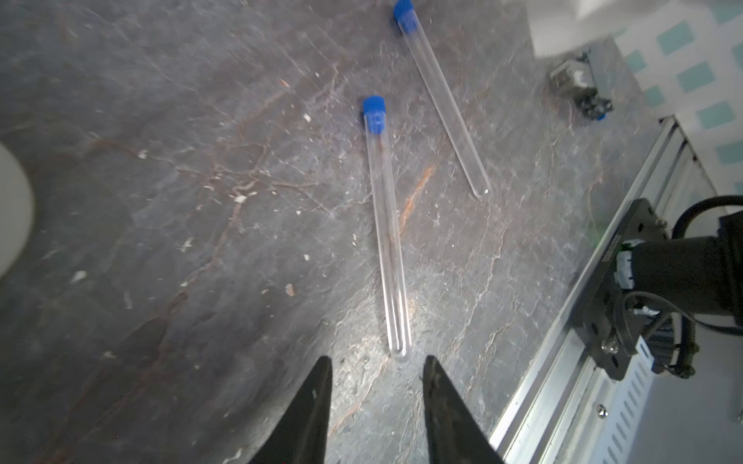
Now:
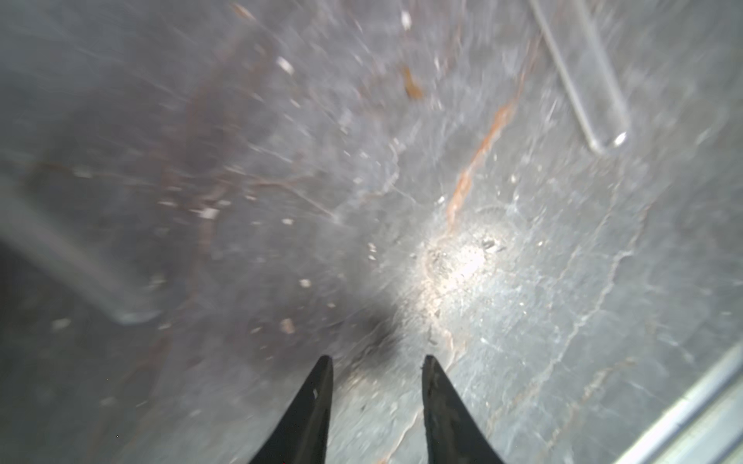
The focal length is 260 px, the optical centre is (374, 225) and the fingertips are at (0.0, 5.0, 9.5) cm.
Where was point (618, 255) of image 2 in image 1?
[493, 257]
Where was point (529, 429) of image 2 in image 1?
[455, 377]
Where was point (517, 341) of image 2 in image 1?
[444, 309]
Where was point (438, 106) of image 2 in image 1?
[395, 158]
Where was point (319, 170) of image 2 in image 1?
[323, 182]
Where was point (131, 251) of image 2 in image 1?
[169, 219]
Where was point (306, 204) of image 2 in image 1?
[313, 202]
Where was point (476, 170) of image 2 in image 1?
[416, 197]
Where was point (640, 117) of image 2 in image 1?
[494, 183]
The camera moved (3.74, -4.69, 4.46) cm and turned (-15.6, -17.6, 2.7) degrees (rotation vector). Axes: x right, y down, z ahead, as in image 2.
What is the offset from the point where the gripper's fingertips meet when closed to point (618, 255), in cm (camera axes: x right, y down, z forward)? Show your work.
In image 1: (493, 257)
Lens distortion: small
Corrected for the turn = (493, 257) rotated by (15.6, 17.6, -2.7) degrees = (611, 175)
Shift in y = 175 - 255 = -80 px
Pixels from centre = 175 - 225 = -50 px
Depth = (focal length * move down - pixels from centre * move ahead) / shift = (260 * (-4.69) - (-50) * 4.46) / (-80) = (-1219.4 - (-223)) / (-80) = -996.4 / (-80) = 12.5 cm
Right of the camera = (x - centre x) * depth / focal length = (618 - 374) * 12.5 / 260 = 11.7 cm
Down from the camera = (y - centre y) * depth / focal length = (255 - 225) * 12.5 / 260 = 1.4 cm
From the fingertips = (right, down, depth) - fingertips = (11.7, 1.4, 12.5) - (0.0, 5.0, 9.5) = (11.7, -3.6, 3.0) cm
Would closing now pinch that exact spot? no
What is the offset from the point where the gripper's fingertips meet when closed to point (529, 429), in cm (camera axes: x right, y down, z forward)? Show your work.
In image 1: (455, 377)
Lens distortion: small
Corrected for the turn = (455, 377) rotated by (15.6, 17.6, -2.7) degrees = (545, 302)
Shift in y = 302 - 429 = -127 px
Pixels from centre = 302 - 225 = 77 px
Depth = (focal length * move down - pixels from centre * move ahead) / shift = (260 * (-4.69) - 77 * 4.46) / (-127) = (-1219.4 - 343.42) / (-127) = -1562.82 / (-127) = 12.3 cm
Right of the camera: about 7.4 cm
Down from the camera: about 9.1 cm
From the fingertips = (right, down, depth) - fingertips = (7.4, 9.1, 12.3) - (0.0, 5.0, 9.5) = (7.4, 4.1, 2.8) cm
Would closing now pinch that exact spot? no
